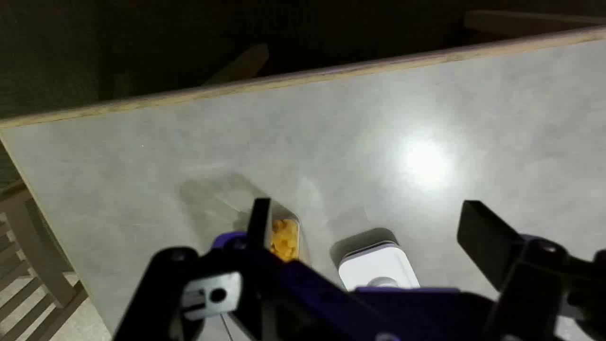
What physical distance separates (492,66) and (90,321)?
7.183 feet

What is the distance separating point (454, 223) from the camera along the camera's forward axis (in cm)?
52.4

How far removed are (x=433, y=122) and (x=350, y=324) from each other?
0.43 metres

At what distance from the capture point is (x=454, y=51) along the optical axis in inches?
16.49

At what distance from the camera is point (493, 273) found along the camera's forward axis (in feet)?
0.43

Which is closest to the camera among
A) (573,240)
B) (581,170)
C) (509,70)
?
(509,70)

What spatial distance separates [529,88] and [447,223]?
213 millimetres

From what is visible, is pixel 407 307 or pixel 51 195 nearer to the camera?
pixel 407 307

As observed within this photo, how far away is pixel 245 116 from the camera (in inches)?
18.21

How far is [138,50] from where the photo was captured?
1.22 meters

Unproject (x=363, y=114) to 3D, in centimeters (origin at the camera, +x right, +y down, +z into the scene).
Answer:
(7.8, -7.5, 45.5)

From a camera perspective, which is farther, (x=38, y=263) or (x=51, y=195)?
(x=38, y=263)

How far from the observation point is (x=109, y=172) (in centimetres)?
51.0

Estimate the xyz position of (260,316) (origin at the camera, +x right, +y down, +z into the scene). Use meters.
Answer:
(-0.013, 0.042, 0.101)

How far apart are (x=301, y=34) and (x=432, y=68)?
83.8cm

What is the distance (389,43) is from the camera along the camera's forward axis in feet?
3.85

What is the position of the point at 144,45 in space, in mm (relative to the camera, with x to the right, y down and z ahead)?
(-557, -443, 1212)

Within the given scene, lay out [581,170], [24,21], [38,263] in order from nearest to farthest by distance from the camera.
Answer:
[581,170] < [38,263] < [24,21]

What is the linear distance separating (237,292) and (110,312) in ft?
2.19

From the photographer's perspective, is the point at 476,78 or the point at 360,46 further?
the point at 360,46

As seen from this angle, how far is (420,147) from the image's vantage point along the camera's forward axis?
0.47 meters

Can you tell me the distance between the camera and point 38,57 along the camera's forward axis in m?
1.25

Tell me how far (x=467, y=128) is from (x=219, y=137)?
33.2cm
